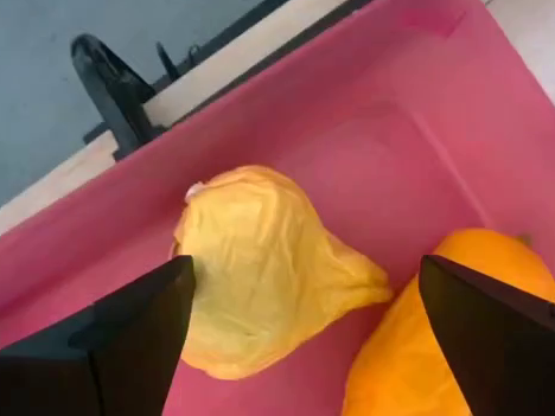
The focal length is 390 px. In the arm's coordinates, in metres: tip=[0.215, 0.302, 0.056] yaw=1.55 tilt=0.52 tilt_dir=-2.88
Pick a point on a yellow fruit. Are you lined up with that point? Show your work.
Yellow fruit: pixel (401, 381)
Where the gripper would land: (317, 271)
Gap right in the picture ≈ 0.027 m
Gap up in the picture ≈ -0.035 m
Picture right, in the arm's axes = (cos(yaw), sin(yaw)) = (cos(1.55), sin(1.55)) = (0.021, 1.000)
Picture up, in the arm's axes = (-sin(yaw), cos(yaw)) = (-1.000, 0.021)
Move = gap right · picture right + gap up · picture up = 0.027 · (0.021, 1.000) + (-0.035) · (-1.000, 0.021) = (0.036, 0.026) m
Target = tip + move = (0.215, 0.302) + (0.036, 0.026) = (0.251, 0.328) m
Length of the move = √(0.036² + 0.026²) = 0.044 m
Lined up (within 0.02 m)? 0.044 ≥ 0.02, so no
